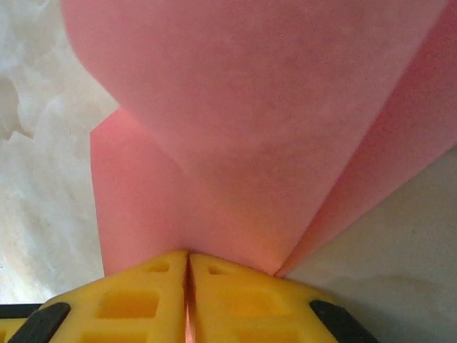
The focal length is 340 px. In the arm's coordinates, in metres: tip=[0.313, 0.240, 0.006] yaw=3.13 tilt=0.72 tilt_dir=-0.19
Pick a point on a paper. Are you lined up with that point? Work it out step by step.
Paper: at (266, 72)
Going straight down, the gripper lands at: (198, 266)
Gap right in the picture ≈ 0.018 m
Gap up in the picture ≈ 0.054 m
Picture right, in the arm's axes = (cos(yaw), sin(yaw)) = (cos(3.13), sin(3.13)) = (-1.000, 0.012)
Picture up, in the arm's axes = (-sin(yaw), cos(yaw)) = (-0.012, -1.000)
Move = gap right * picture right + gap up * picture up = 0.018 * (-1.000, 0.012) + 0.054 * (-0.012, -1.000) = (-0.019, -0.054) m
New position = tip + move = (0.313, 0.240) + (-0.019, -0.054) = (0.294, 0.186) m
Length of the move = sqrt((-0.019)^2 + (-0.054)^2) = 0.057 m
Lined up (within 0.02 m)? 0.057 >= 0.02, so no
